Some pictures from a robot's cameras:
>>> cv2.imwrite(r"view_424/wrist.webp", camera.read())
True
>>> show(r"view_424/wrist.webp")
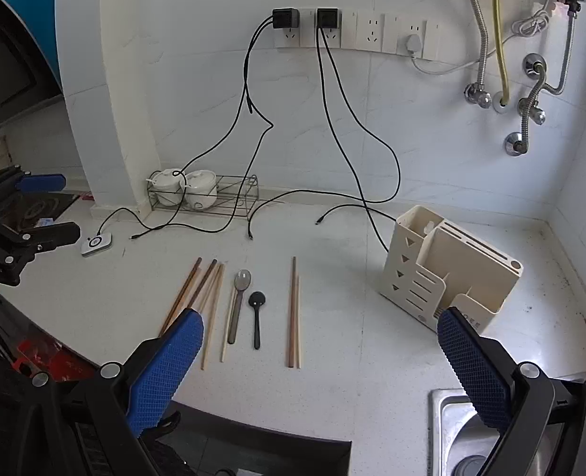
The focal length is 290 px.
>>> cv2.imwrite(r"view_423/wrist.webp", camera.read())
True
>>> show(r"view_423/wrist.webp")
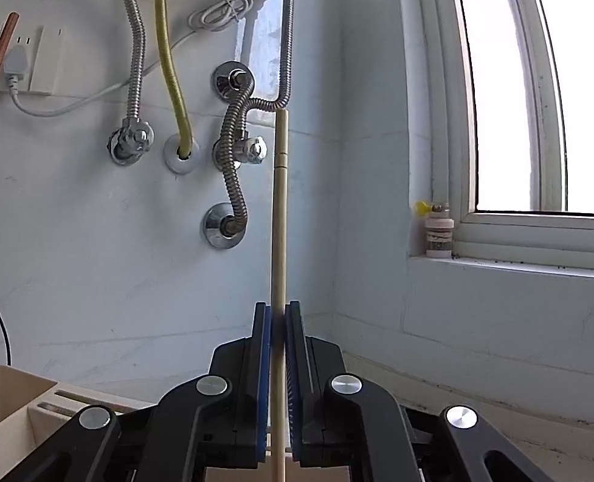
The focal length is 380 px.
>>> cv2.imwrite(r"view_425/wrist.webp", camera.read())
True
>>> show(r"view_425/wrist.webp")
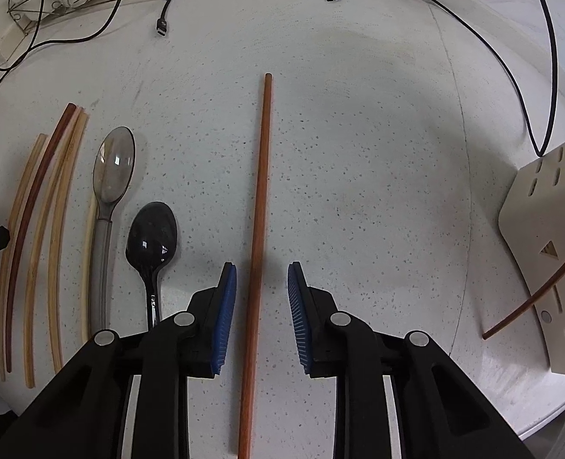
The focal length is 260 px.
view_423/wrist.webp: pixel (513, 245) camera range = 47.1cm.
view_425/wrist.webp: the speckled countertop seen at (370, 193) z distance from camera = 14.9cm.
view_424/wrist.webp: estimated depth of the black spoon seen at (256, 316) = 50.5cm.
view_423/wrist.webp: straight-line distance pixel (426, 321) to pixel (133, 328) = 40.3cm.
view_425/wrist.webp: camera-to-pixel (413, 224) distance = 14.7cm.
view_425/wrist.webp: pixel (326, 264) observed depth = 14.1cm.
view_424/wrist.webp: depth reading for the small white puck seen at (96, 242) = 65.1cm.
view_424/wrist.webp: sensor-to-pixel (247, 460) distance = 88.0cm.
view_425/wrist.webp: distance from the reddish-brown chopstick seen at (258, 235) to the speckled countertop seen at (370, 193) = 6.9cm.
